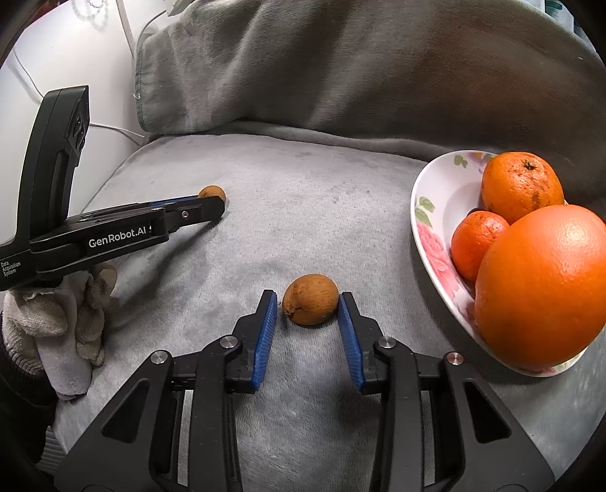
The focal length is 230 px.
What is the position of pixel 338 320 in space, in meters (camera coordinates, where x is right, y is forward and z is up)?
(0.018, 0.116, -0.043)

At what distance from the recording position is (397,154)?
0.682ft

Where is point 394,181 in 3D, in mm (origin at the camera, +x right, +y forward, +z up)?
(74, 179, 48)

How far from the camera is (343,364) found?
10.5cm

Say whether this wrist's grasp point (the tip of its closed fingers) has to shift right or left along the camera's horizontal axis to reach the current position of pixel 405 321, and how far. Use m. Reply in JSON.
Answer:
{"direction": "right", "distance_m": 0.054}

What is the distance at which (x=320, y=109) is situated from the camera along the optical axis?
222mm

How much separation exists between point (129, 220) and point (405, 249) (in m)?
0.158

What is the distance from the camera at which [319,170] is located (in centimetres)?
20.0

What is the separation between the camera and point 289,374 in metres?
0.105

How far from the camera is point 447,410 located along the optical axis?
4.5 cm

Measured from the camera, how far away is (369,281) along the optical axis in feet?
0.432

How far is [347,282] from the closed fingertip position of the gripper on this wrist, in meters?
0.027

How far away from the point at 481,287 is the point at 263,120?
0.282 metres

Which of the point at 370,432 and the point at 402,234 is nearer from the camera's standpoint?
the point at 370,432

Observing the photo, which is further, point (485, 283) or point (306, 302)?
point (306, 302)

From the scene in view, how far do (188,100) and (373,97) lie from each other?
252 millimetres

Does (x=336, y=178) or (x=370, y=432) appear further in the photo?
(x=336, y=178)

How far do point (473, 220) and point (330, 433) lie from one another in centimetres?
13.0

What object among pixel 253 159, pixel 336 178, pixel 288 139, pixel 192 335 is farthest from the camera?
pixel 288 139

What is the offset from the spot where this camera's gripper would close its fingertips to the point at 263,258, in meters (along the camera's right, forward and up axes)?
(-0.029, 0.023, 0.024)

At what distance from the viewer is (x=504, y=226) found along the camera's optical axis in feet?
0.288

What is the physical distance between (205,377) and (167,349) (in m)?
0.089

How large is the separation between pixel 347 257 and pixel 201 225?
12.0 centimetres

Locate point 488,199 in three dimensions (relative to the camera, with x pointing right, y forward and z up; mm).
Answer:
(124, 119, 27)

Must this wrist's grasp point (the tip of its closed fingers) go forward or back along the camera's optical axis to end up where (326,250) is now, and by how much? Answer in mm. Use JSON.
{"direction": "forward", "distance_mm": 20}

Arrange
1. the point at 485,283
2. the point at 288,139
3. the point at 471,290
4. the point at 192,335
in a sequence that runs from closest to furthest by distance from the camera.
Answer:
1. the point at 485,283
2. the point at 471,290
3. the point at 192,335
4. the point at 288,139

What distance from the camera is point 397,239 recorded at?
146 millimetres
